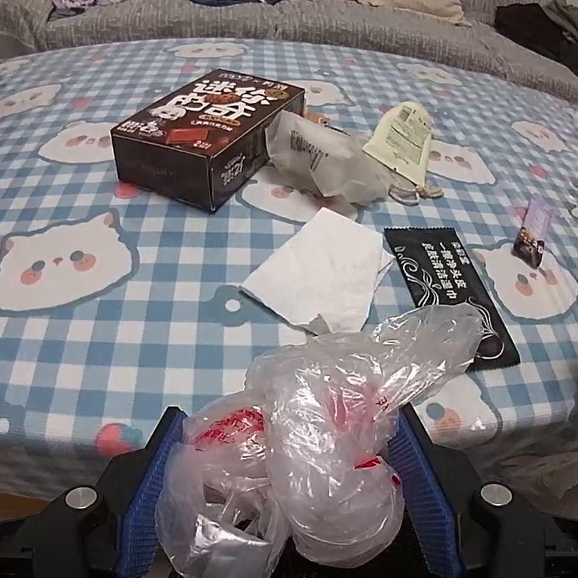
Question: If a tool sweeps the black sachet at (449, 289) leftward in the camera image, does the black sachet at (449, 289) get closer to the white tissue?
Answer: yes

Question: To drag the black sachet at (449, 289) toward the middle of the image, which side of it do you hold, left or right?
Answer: left

